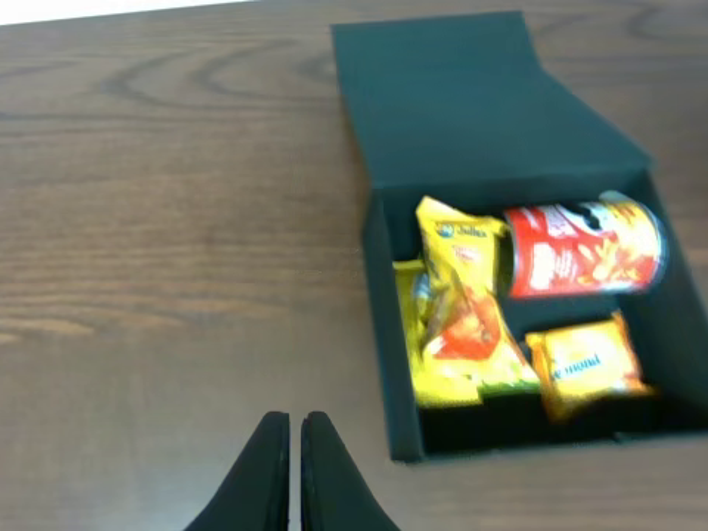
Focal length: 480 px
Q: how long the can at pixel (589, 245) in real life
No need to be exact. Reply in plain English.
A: I make the can at pixel (589, 245) about 4 inches.
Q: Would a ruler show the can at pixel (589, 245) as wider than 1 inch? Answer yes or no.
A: yes
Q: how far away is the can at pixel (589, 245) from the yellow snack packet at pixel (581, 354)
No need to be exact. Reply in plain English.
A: Estimated: 3 inches.
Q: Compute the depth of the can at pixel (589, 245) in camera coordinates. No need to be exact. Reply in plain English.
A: Close to 13 inches.
